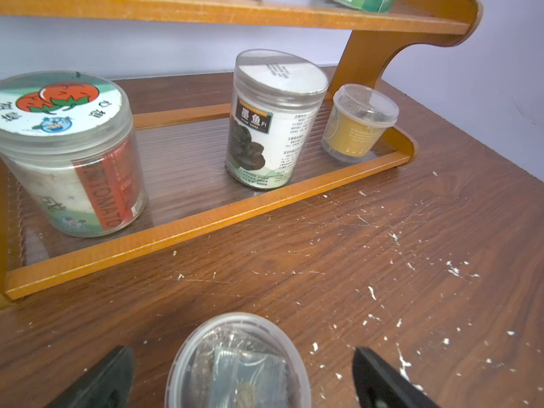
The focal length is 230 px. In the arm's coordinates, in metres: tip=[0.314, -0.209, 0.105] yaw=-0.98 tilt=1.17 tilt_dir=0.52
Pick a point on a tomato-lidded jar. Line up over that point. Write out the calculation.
Tomato-lidded jar: at (54, 119)
Spot straight below the gripper: (231, 363)
Offset right in the picture ≈ -0.116 m
Offset up in the picture ≈ 0.109 m
Picture right, in the arm's axes = (cos(yaw), sin(yaw)) = (cos(-0.98), sin(-0.98)) = (0.557, -0.830)
Picture up, in the arm's axes = (-sin(yaw), cos(yaw)) = (0.830, 0.557)
Move = offset right × picture right + offset up × picture up = -0.116 × (0.557, -0.830) + 0.109 × (0.830, 0.557) = (0.026, 0.157) m
New position = tip + move = (0.314, -0.209) + (0.026, 0.157) = (0.340, -0.052) m
Length of the move = √(0.026² + 0.157²) = 0.159 m
Lined up before moving (within 0.02 m)? 0.159 ≥ 0.02, so no
